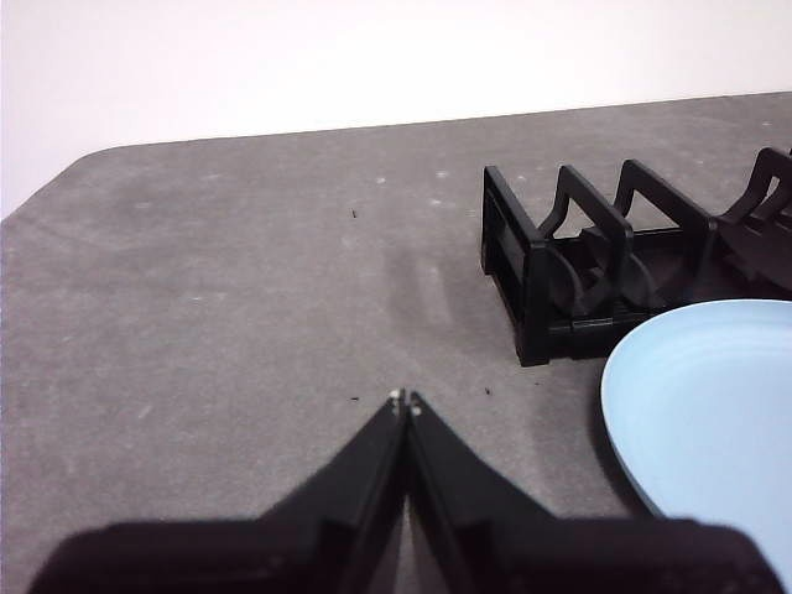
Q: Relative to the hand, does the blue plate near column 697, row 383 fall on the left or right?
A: Right
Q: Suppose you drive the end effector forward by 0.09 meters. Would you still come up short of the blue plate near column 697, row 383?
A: Yes
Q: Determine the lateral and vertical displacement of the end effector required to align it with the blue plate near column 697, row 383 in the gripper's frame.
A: Right: 0.156 meters; down: 0.077 meters
